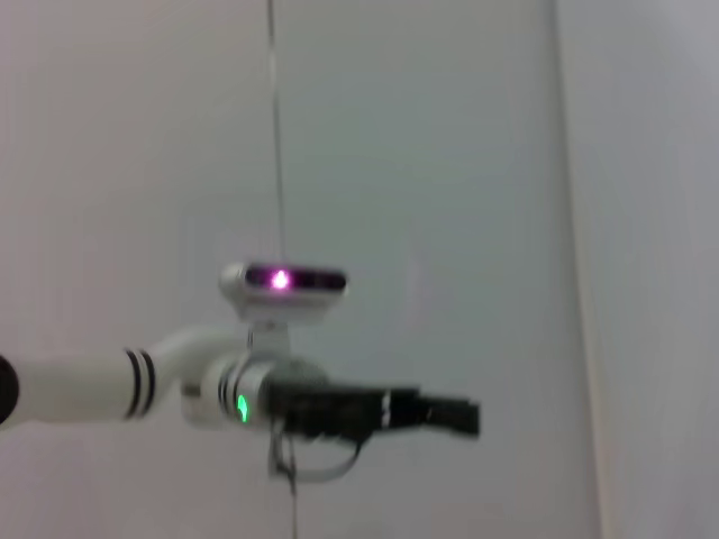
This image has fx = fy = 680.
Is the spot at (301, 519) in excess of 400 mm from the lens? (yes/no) yes
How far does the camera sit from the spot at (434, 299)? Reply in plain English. The photo places the spot at (434, 299) at a depth of 822 mm.
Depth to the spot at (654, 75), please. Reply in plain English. Measured from the camera, the spot at (654, 75) is 782 mm away.
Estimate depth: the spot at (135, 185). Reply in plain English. The camera is separated from the spot at (135, 185) by 745 mm.
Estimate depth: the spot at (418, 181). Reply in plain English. The camera depth at the spot at (418, 181) is 832 mm.
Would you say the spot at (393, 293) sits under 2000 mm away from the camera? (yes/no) yes
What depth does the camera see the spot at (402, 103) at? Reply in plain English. The camera depth at the spot at (402, 103) is 837 mm.
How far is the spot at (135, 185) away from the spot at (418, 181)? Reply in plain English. The actual distance between the spot at (135, 185) and the spot at (418, 181) is close to 327 mm.
